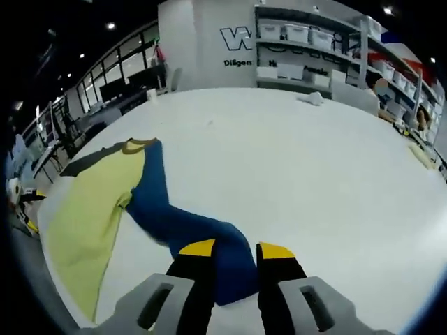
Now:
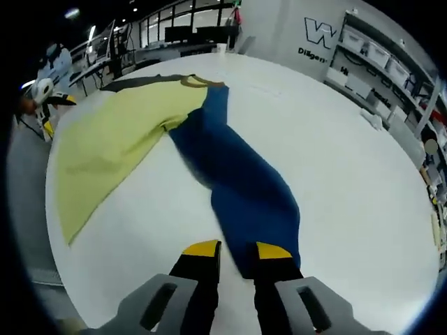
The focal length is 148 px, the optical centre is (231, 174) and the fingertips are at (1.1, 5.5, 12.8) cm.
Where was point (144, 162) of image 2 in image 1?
[117, 241]
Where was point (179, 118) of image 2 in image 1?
[128, 194]
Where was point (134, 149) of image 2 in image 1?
[107, 232]
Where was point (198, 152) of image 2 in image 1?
[152, 222]
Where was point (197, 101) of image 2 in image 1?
[138, 169]
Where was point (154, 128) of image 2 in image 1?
[114, 209]
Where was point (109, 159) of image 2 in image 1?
[92, 246]
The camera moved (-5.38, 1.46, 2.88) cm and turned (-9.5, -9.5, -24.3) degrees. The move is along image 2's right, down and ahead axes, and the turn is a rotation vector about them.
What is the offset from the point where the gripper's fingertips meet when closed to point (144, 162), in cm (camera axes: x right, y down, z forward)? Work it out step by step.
In image 1: (117, 241)
Lens distortion: too large to triangulate
Depth ~ 16.9 cm
Right of the camera ~ -11.3 cm
Down from the camera ~ -1.6 cm
Offset = (right, down, depth) - fingertips = (-11.3, -1.6, 16.9) - (1.1, 5.5, 12.8) = (-12.4, -7.1, 4.1) cm
Would the fingertips close on that exact spot? no
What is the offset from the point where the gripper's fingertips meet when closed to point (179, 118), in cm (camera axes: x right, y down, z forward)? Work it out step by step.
In image 1: (128, 194)
Lens distortion: too large to triangulate
Depth ~ 20.6 cm
Right of the camera ~ -8.1 cm
Down from the camera ~ -8.7 cm
Offset = (right, down, depth) - fingertips = (-8.1, -8.7, 20.6) - (1.1, 5.5, 12.8) = (-9.2, -14.2, 7.8) cm
Would the fingertips close on that exact spot? no
